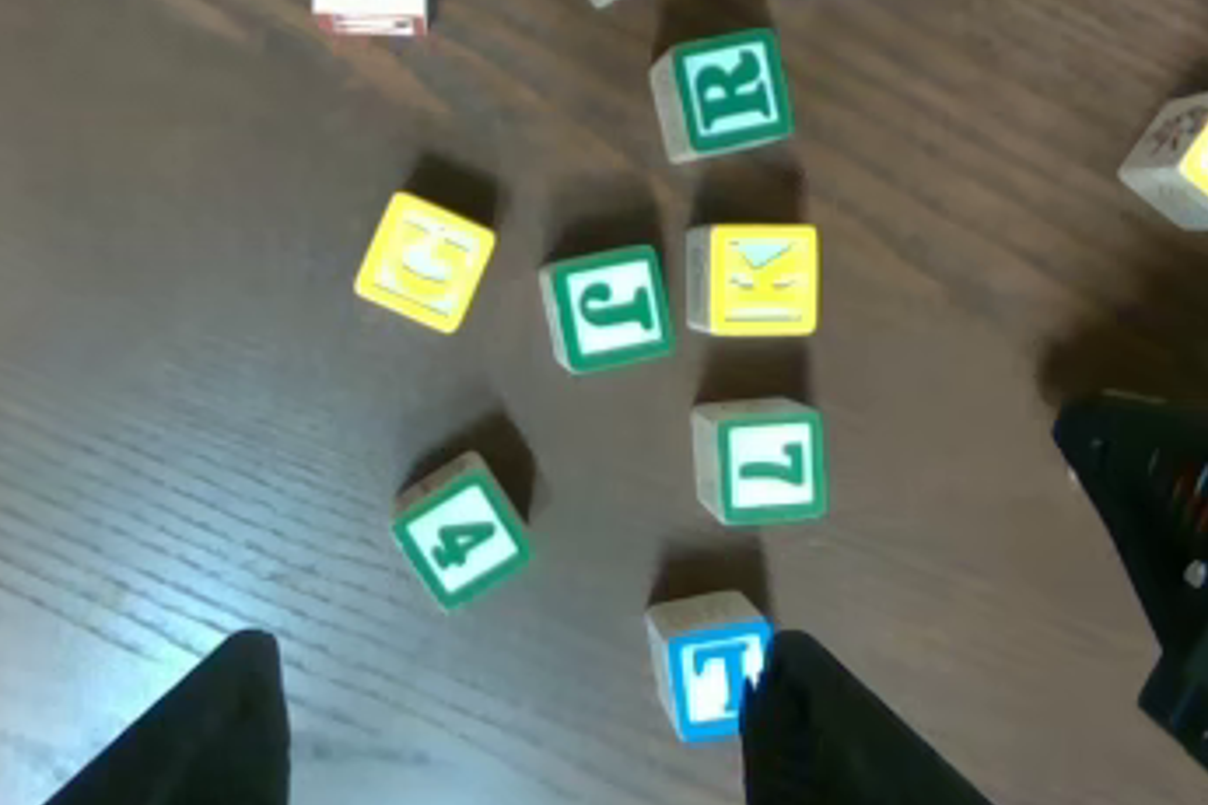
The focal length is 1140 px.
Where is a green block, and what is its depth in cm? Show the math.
Pixel: (607, 299)
Edges: (551, 322), (667, 298)
Size in pixels = √((667 - 551)² + (322 - 298)²) = 118 px
Real size ≈ 3.2 cm
Distance from the camera = focal length × real size / size in pixels = 1140 × 3.2 / 118 = 30.9 cm
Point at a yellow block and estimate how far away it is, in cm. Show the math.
Pixel: (418, 271)
Edges: (371, 241), (478, 286)
Size in pixels = √((478 - 371)² + (286 - 241)²) = 116 px
Real size ≈ 3.1 cm
Distance from the camera = focal length × real size / size in pixels = 1140 × 3.1 / 116 = 30.5 cm
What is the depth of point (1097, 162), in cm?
34.9
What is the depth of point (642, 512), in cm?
34.3
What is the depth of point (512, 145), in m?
0.337
